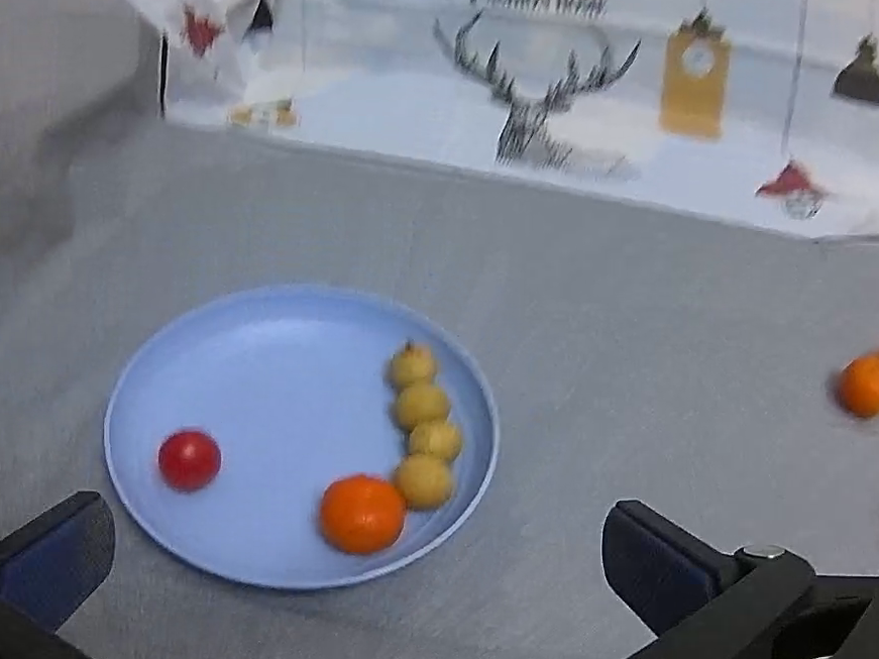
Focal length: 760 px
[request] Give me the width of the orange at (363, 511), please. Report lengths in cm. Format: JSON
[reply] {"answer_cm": 3.7}
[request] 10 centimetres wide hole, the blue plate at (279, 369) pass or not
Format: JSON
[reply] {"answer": false}
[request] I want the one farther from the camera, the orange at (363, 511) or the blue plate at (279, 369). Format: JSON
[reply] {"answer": "blue plate"}
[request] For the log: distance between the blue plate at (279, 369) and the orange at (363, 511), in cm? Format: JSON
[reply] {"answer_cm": 11.9}
